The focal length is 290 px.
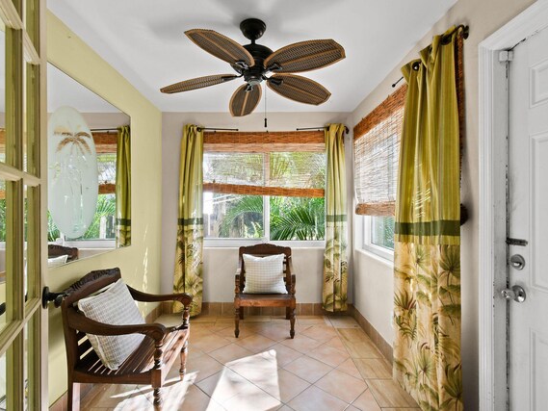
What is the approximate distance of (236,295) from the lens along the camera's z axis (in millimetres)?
2921

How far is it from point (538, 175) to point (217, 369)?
2397mm

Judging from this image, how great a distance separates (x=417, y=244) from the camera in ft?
6.08

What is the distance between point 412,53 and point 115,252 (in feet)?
9.26

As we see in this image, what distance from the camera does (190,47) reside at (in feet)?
6.88

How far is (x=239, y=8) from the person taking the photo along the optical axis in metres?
1.69

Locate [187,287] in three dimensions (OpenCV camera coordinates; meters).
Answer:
(-1.01, 0.95, 3.29)

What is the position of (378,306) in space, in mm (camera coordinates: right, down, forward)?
(983, 953, 2738)

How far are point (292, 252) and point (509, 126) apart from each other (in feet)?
8.09

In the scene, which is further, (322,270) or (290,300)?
(322,270)

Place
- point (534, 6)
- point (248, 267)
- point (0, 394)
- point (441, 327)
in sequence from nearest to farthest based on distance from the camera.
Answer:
point (0, 394) → point (534, 6) → point (441, 327) → point (248, 267)

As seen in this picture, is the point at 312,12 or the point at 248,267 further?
the point at 248,267

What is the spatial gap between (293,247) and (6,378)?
9.92 ft

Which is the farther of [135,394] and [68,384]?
[135,394]

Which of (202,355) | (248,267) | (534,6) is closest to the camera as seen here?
(534,6)

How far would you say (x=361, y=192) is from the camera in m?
3.19

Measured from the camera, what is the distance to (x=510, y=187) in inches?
57.1

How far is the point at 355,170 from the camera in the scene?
3.37 metres

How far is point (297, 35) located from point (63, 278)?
87.6 inches

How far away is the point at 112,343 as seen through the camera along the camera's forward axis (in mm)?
1679

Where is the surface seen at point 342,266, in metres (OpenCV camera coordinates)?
(0.79, 0.71, 3.39)

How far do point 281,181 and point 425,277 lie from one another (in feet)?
6.89

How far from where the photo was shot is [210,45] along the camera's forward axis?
1534 mm
